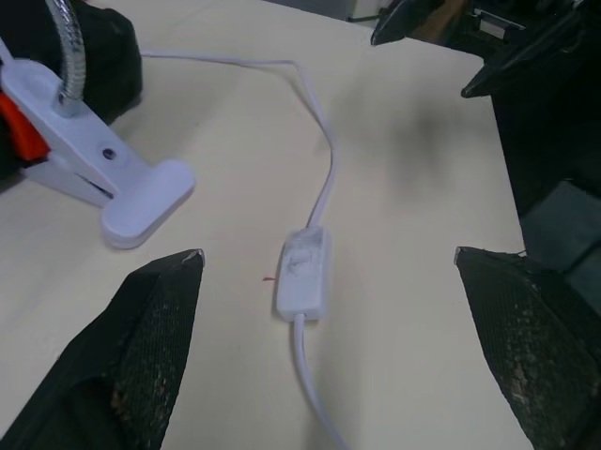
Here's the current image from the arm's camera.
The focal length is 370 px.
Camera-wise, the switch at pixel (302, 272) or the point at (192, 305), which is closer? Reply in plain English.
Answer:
Pretty sure it's the point at (192, 305).
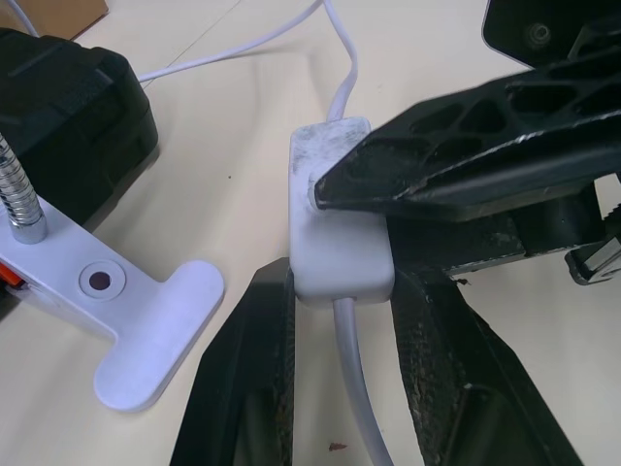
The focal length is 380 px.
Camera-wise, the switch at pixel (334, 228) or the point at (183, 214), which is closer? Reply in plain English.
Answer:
Pretty sure it's the switch at pixel (334, 228).
